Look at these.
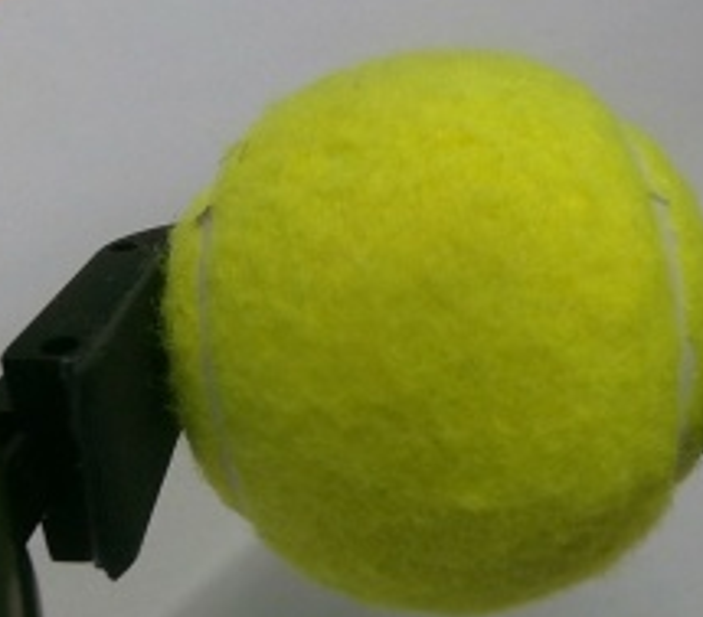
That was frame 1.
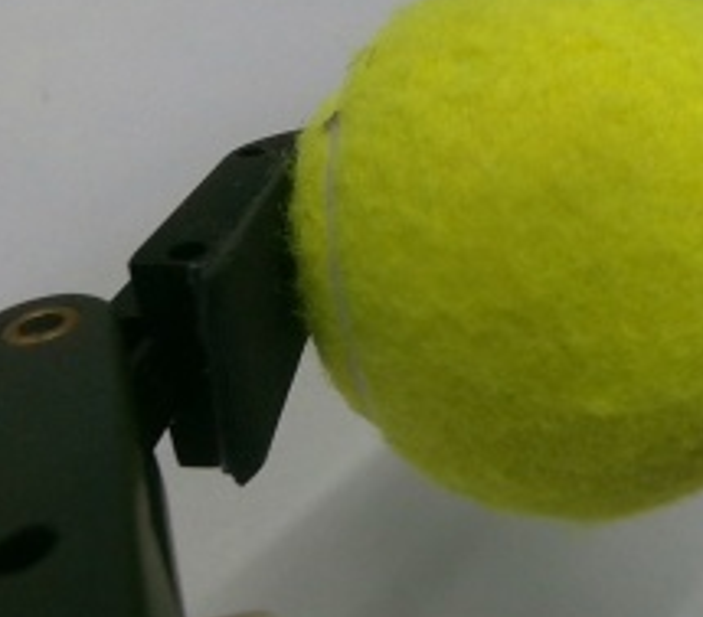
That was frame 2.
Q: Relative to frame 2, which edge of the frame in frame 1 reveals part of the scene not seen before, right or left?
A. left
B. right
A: B.
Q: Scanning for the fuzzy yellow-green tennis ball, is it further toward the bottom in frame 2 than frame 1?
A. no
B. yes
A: A.
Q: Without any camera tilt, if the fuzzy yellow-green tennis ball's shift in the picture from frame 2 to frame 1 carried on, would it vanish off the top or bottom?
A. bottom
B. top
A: A.
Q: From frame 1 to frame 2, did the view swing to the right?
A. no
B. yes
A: A.
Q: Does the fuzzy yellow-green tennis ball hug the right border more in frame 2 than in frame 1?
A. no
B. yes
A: B.
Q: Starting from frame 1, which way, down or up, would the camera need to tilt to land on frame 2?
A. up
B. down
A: B.
